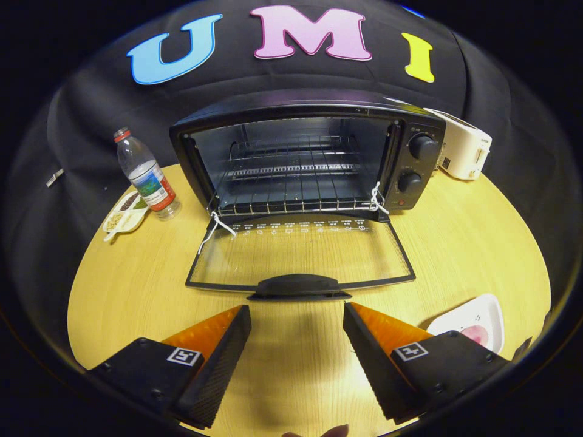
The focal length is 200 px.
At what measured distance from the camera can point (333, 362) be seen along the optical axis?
0.15m

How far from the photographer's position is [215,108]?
214 mm

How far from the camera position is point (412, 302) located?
0.19m

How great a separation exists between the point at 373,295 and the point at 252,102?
0.32 meters

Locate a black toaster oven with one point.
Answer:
[308, 155]

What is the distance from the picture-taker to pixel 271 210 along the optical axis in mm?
282

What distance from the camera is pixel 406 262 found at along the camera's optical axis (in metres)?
0.23

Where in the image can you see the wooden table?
(467, 243)

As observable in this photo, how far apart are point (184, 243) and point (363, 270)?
29.0 centimetres

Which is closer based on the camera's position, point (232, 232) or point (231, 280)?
point (231, 280)

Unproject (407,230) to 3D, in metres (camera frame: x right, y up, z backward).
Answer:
(0.187, -0.021, -0.277)

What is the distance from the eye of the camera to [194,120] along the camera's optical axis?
6.77 inches

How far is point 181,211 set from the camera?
1.204 feet

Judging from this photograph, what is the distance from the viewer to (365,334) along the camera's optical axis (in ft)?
0.29

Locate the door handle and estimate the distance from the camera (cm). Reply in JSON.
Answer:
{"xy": [299, 285], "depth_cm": 19.2}

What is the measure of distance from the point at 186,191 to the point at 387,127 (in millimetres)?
441

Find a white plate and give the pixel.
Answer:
(473, 318)

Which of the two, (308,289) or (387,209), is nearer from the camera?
(308,289)

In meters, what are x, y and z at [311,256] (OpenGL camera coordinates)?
(0.027, -0.060, -0.265)

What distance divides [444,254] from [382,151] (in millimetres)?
205

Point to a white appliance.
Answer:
(463,150)

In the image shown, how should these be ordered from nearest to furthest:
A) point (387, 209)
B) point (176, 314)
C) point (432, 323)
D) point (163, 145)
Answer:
point (432, 323) < point (176, 314) < point (387, 209) < point (163, 145)

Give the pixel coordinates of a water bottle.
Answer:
(146,173)
